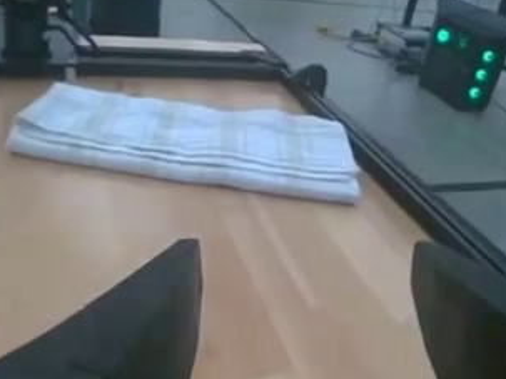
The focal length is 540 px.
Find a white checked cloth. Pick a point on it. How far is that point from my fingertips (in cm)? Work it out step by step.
Where the fingertips would meet: at (296, 274), depth ≈ 10.9 cm
White checked cloth: at (259, 151), depth ≈ 56.7 cm
Ahead = object depth − fingertip depth = 56.7 − 10.9 = 45.8 cm
Right of the fingertips ≈ 0.6 cm
Down from the fingertips ≈ -5.1 cm
Distance = √(ahead² + right² + down²) = √(45.8² + 0.6² + (-5.1)²) = 46.1 cm
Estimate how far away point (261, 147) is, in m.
0.575
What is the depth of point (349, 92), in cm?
335.9
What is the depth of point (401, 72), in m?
3.861
